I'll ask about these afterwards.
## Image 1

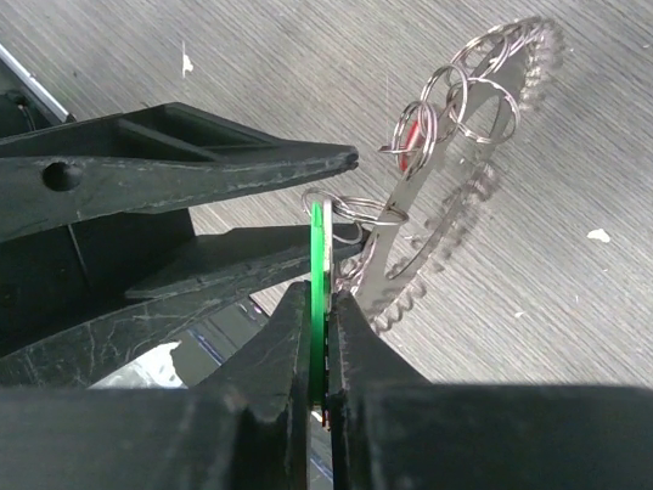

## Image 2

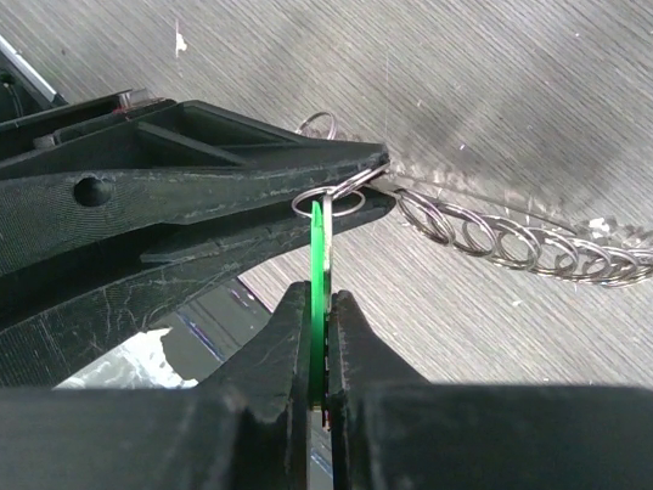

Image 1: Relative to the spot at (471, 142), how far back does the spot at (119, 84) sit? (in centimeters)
around 9.5 cm
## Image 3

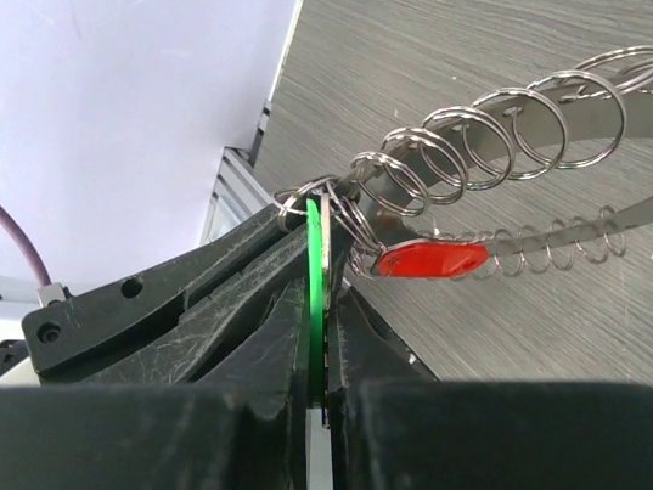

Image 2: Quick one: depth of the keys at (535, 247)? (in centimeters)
around 28.4 cm
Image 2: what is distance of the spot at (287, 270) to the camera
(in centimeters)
around 35.9 cm
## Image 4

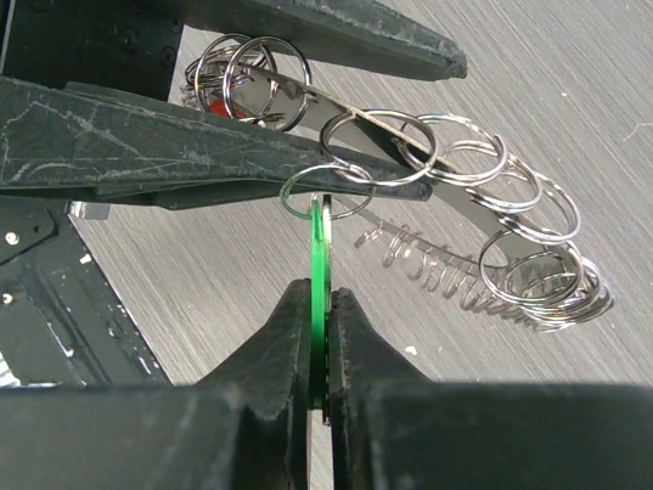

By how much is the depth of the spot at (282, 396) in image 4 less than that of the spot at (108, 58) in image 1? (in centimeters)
31.0 cm
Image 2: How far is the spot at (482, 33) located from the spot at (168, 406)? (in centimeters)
around 28.3 cm
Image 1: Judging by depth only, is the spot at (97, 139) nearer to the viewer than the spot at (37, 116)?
yes
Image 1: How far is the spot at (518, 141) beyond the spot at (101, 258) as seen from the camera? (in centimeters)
around 11.1 cm
